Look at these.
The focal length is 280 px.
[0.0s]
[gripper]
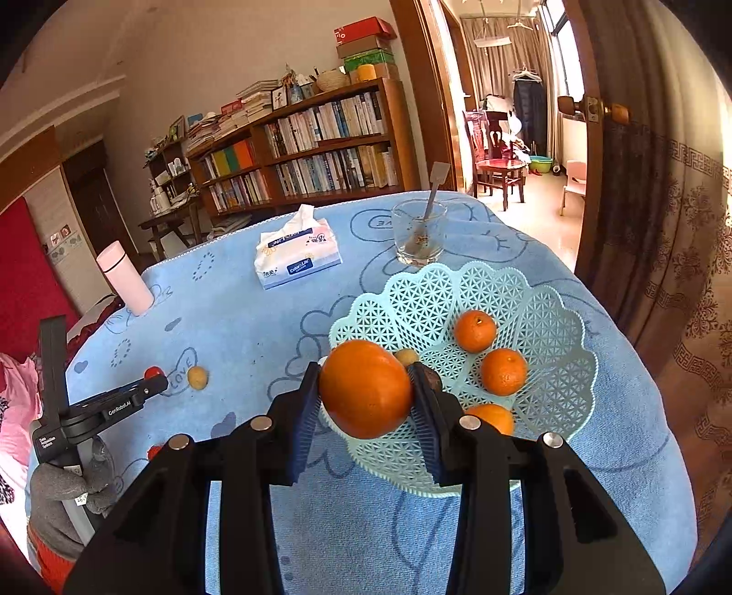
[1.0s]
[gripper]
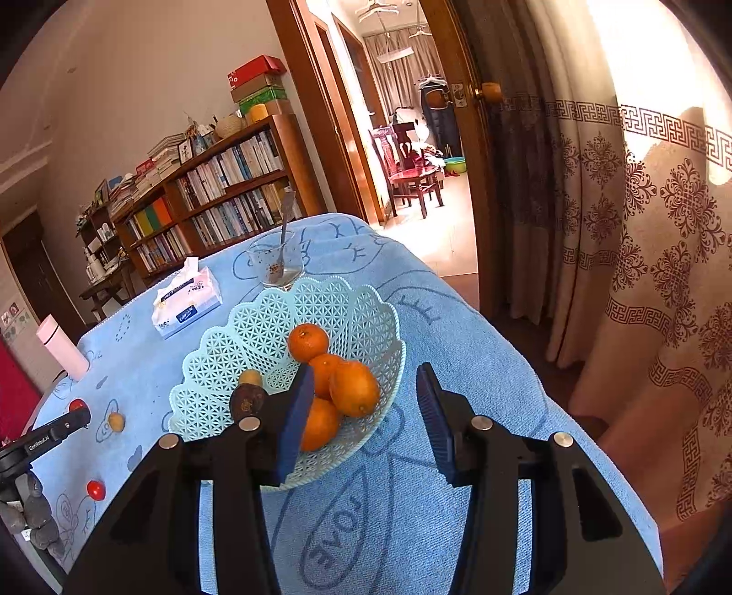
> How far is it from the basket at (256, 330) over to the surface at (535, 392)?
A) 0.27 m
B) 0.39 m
A
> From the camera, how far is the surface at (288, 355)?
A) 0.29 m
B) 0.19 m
A
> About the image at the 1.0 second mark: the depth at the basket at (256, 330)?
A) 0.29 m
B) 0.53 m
A
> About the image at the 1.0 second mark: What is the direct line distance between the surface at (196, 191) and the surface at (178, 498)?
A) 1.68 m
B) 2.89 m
A
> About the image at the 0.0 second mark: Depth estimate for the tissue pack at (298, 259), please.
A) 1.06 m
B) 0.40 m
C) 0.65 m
B
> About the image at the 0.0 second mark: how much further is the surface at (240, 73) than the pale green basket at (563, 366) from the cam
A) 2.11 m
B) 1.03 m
B
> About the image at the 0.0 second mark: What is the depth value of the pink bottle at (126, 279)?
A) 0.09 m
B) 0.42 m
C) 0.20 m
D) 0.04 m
B
